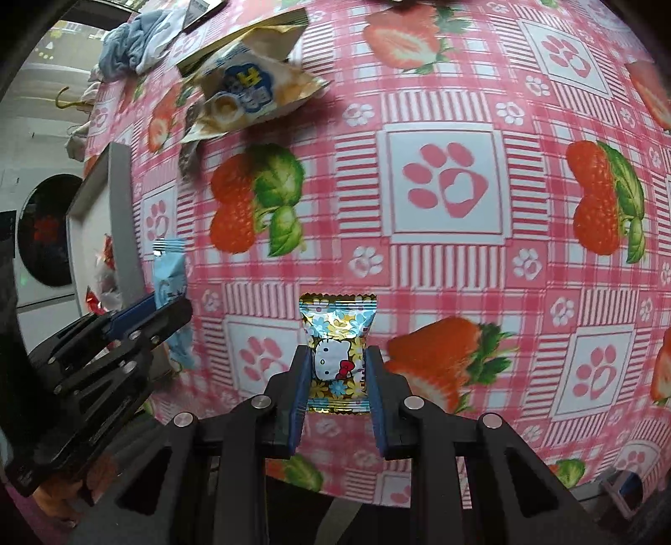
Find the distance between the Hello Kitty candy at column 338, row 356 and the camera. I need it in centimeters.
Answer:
Roughly 11.3 cm.
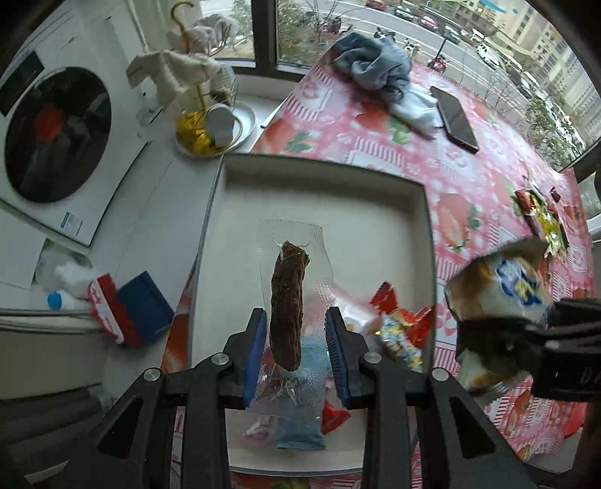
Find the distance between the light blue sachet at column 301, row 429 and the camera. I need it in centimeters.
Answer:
Roughly 13.1 cm.
